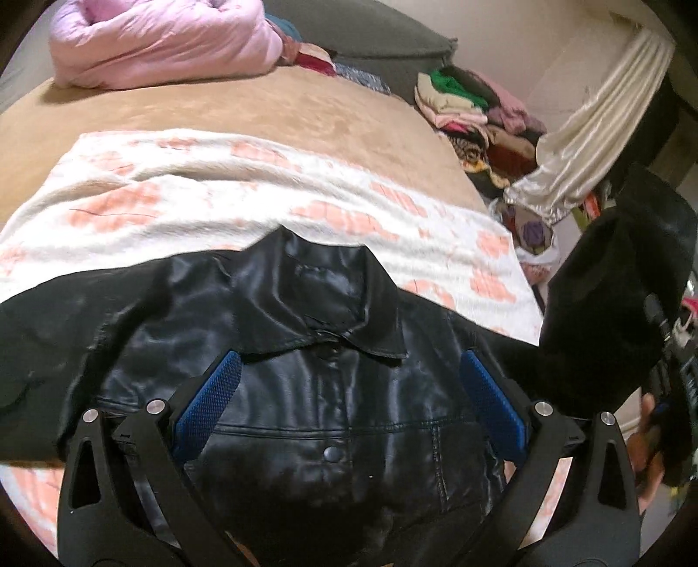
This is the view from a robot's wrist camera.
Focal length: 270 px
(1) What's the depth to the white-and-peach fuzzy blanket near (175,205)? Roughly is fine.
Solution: Around 28 cm.
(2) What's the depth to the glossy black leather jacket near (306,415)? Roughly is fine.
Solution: Around 22 cm.
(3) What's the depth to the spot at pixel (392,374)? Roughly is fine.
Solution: Around 28 cm.
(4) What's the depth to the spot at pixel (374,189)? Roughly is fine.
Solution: Around 50 cm.
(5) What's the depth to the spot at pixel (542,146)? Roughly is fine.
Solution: Around 132 cm.
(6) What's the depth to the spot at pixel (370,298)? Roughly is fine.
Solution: Around 30 cm.
